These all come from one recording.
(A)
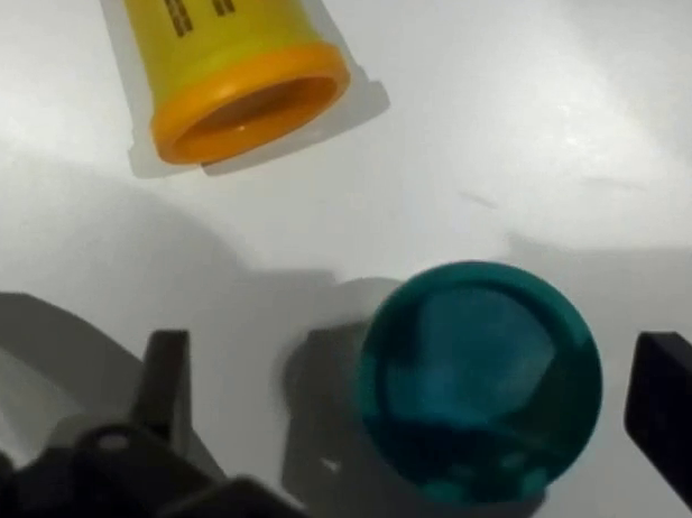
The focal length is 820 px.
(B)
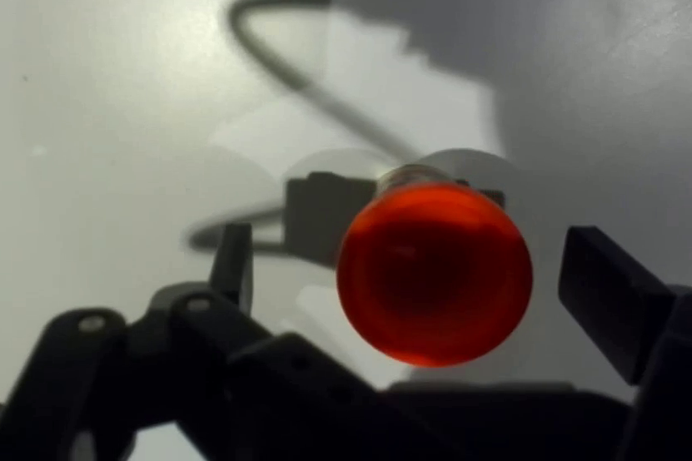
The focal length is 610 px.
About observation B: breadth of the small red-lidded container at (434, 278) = 2 inches
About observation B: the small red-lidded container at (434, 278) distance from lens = 7 inches
